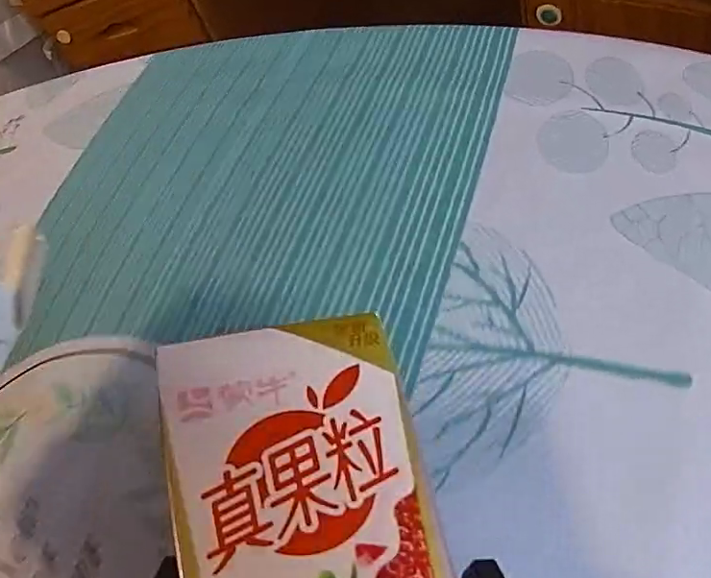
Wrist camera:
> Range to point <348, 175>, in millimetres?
Approx. 240 mm
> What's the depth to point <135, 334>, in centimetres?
Approx. 22.4 cm
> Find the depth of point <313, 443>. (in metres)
Approx. 0.109 m
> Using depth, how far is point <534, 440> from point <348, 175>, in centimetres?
Approx. 13.2 cm
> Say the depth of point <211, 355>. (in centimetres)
Approx. 12.1 cm
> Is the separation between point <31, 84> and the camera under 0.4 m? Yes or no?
No
